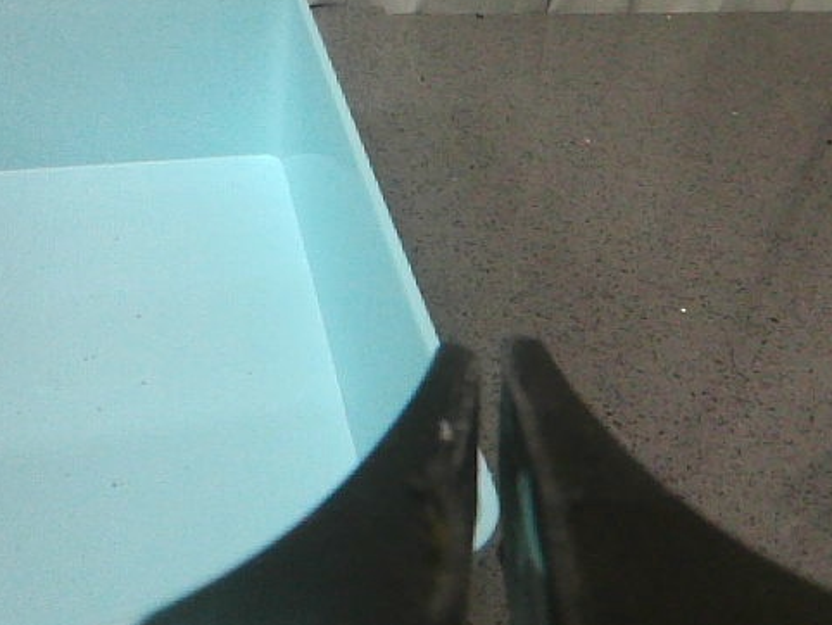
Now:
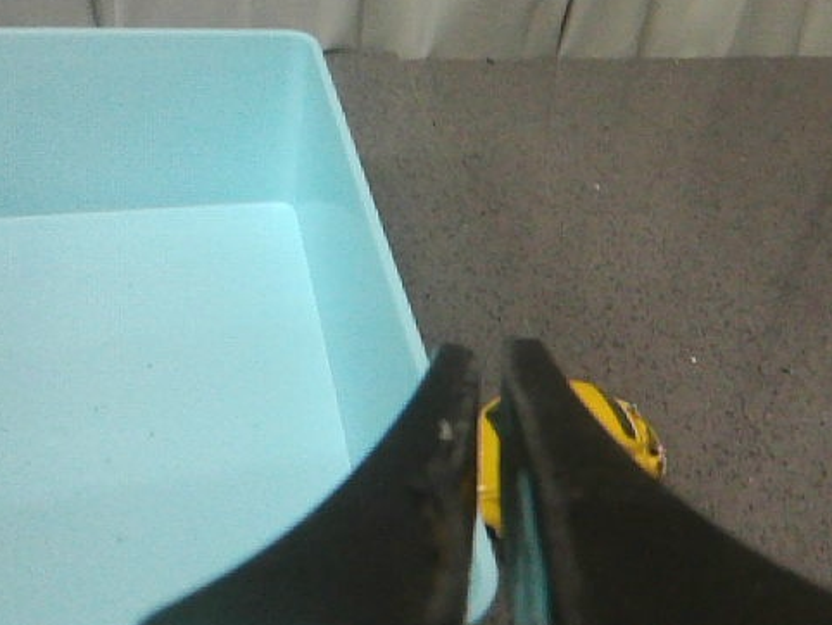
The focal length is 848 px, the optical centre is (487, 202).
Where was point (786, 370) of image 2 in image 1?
[775, 319]
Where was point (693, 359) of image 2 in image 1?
[682, 310]
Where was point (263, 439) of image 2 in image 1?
[252, 388]
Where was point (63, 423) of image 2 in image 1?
[50, 373]
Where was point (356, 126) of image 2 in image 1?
[344, 81]
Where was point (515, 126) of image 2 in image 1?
[505, 81]
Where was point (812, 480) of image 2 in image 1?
[799, 426]
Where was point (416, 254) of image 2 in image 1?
[406, 208]
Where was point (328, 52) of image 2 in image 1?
[314, 6]
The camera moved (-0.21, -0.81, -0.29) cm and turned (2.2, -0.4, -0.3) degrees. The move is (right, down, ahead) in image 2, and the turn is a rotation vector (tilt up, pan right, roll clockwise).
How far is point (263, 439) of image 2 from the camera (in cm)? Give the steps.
Same point in image 1: (252, 388)
Lens distortion: small
Without the rotation = (252, 388) rotated by (-2.2, 0.4, 0.3) degrees = (255, 421)
Parallax in y = 421 − 439 = -18 px
Pixels from centre = 421 − 202 = 219 px
Depth = (focal length × move down − pixels from centre × move ahead) / parallax = (848 × (-0.81) − 219 × (-0.29)) / (-18) = (-686.88 − (-63.51)) / (-18) = -623.37 / (-18) = 34.6 cm
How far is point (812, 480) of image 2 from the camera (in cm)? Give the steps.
Same point in image 1: (799, 426)
Lens distortion: small
Without the rotation = (799, 426) rotated by (-2.2, 0.4, 0.3) degrees = (808, 464)
Parallax in y = 464 − 480 = -16 px
Pixels from centre = 464 − 202 = 262 px
Depth = (focal length × move down − pixels from centre × move ahead) / parallax = (848 × (-0.81) − 262 × (-0.29)) / (-16) = (-686.88 − (-75.98)) / (-16) = -610.9 / (-16) = 38.2 cm
